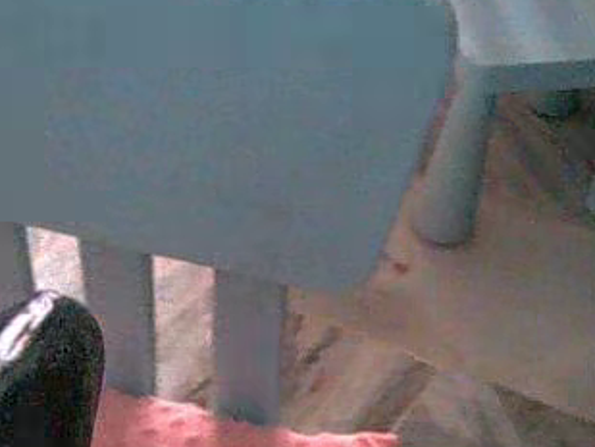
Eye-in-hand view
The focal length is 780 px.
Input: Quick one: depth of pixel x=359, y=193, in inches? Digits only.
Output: 16.2
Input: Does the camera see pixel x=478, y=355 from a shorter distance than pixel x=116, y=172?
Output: No
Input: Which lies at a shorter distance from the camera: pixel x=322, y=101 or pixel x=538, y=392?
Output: pixel x=322, y=101
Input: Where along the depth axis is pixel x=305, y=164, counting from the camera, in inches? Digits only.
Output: 16.1
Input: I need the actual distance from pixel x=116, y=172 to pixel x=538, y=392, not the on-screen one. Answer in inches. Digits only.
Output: 27.4
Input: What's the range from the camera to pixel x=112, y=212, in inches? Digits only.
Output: 18.2
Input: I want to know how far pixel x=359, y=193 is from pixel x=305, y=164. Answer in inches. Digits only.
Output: 1.2
